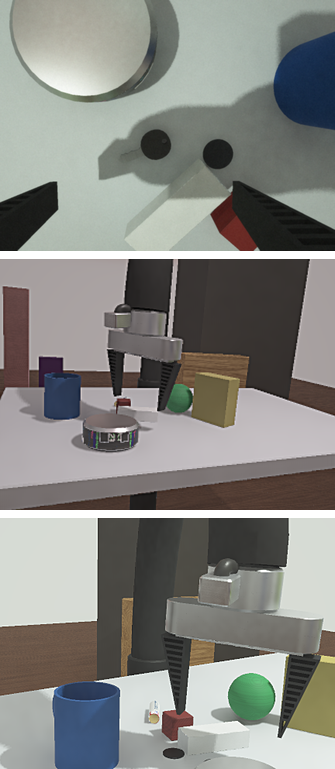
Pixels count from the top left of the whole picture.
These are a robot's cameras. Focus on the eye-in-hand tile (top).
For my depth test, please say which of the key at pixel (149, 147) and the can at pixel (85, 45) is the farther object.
The key.

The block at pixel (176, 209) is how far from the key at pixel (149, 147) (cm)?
4.9 centimetres.

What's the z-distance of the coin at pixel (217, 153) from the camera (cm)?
17.7 centimetres.

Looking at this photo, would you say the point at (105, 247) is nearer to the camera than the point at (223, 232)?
No.

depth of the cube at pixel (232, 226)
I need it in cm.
15.6 centimetres.

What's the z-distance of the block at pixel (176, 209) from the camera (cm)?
15.9 centimetres.

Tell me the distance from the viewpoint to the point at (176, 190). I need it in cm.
16.0 centimetres.

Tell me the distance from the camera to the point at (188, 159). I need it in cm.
17.8 centimetres.

